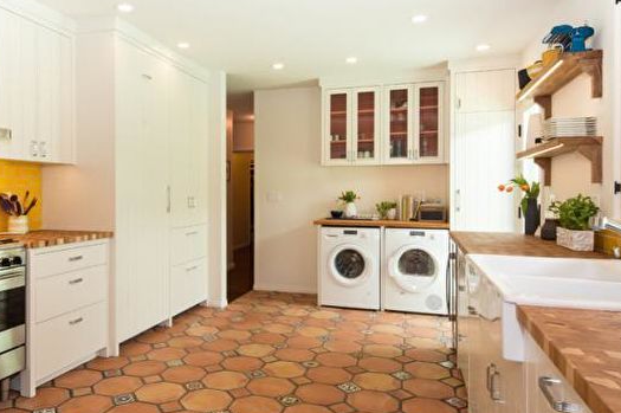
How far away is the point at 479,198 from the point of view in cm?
470

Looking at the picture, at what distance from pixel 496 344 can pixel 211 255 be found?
3516mm

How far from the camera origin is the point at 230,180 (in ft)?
25.3

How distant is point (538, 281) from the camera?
6.58ft

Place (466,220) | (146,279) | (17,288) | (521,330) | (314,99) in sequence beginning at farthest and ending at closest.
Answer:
1. (314,99)
2. (466,220)
3. (146,279)
4. (17,288)
5. (521,330)

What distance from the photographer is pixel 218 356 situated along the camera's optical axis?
3.39 metres

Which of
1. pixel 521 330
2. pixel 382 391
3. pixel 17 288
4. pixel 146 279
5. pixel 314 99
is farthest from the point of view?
pixel 314 99

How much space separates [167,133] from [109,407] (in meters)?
2.24

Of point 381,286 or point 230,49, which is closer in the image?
point 230,49

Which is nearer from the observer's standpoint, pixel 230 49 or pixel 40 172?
pixel 40 172

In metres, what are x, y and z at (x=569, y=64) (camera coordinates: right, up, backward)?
(1.30, 0.72, -2.66)

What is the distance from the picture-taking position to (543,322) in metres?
1.25

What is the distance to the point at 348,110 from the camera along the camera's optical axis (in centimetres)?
522

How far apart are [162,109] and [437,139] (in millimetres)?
2683

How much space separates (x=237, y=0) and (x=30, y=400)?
264 cm

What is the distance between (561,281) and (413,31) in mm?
2452

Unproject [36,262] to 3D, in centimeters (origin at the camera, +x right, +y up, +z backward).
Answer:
(-156, -32, -262)

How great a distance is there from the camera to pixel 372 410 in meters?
2.70

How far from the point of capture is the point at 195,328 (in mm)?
4059

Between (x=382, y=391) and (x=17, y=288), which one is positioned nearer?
(x=17, y=288)

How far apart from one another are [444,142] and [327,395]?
9.76ft

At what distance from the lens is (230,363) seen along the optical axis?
10.7 ft

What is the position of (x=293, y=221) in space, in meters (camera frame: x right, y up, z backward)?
(-0.21, -0.17, -5.67)
